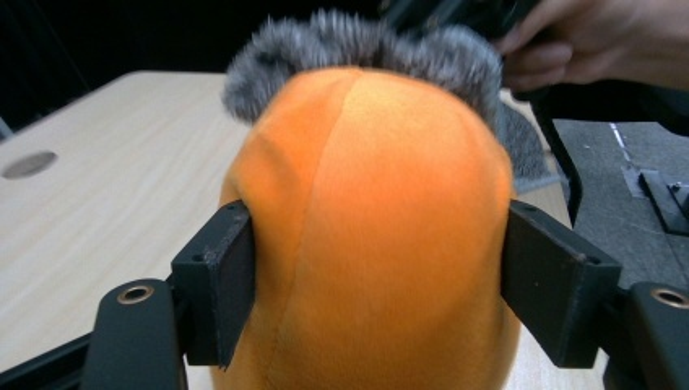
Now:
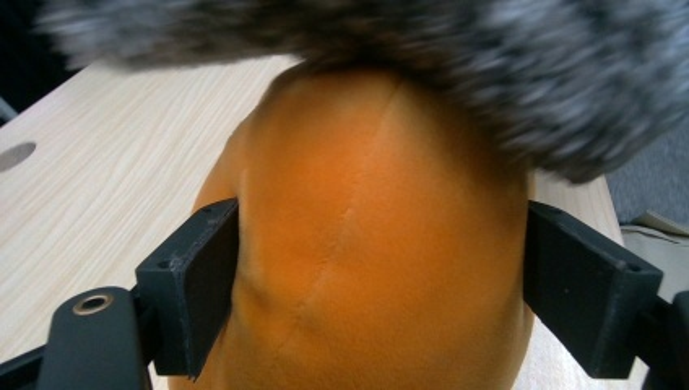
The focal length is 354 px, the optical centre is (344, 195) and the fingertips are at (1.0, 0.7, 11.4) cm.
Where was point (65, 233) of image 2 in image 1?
[91, 242]
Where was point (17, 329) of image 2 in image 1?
[44, 330]
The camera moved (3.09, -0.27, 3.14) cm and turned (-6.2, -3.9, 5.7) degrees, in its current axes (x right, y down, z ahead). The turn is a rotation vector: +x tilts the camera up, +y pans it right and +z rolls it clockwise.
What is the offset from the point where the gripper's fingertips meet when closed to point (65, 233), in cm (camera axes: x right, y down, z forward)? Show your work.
Same point in image 1: (91, 242)
Lens distortion: small
Without the rotation = (91, 242) rotated by (6.2, 3.9, -5.7) degrees = (132, 225)
Shift in x = 132 - 65 = 67 px
Pixels from centre = 132 - 344 = -212 px
Depth = (focal length × move right - pixels from centre × move ahead) / shift = (354 × 3.09 - (-212) × 3.14) / 67 = (1093.86 - (-665.68)) / 67 = 1759.54 / 67 = 26.3 cm
Right of the camera ≈ -21.0 cm
Down from the camera ≈ 2.8 cm
Offset = (right, down, depth) - fingertips = (-21.0, 2.8, 26.3) - (1.0, 0.7, 11.4) = (-22.0, 2.1, 14.9) cm
Between the fingers? no
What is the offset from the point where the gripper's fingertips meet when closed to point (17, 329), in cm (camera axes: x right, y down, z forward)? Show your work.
Same point in image 1: (44, 330)
Lens distortion: small
Without the rotation = (44, 330) rotated by (6.2, 3.9, -5.7) degrees = (105, 307)
Shift in x = 105 - 17 = 88 px
Pixels from centre = 105 - 344 = -239 px
Depth = (focal length × move right - pixels from centre × move ahead) / shift = (354 × 3.09 - (-239) × 3.14) / 88 = (1093.86 - (-750.46)) / 88 = 1844.32 / 88 = 21.0 cm
Right of the camera ≈ -19.6 cm
Down from the camera ≈ 8.0 cm
Offset = (right, down, depth) - fingertips = (-19.6, 8.0, 21.0) - (1.0, 0.7, 11.4) = (-20.6, 7.3, 9.6) cm
Between the fingers? no
